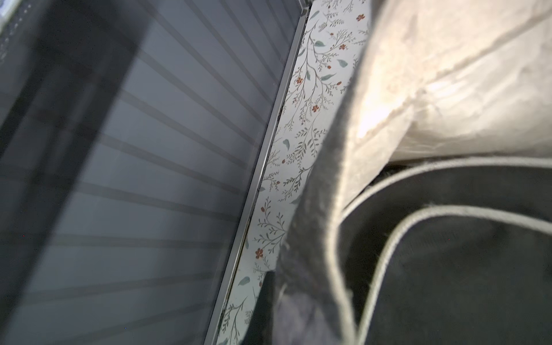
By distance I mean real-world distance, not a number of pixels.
1. How far off is the point at [157, 310] from the point at [111, 126]?
268 mm.
2. Taking depth into account, what's the distance between the point at [260, 170] and the point at [196, 30]?
258 mm.
3. For this image, determine the depth of the point at [286, 122].
436 mm.
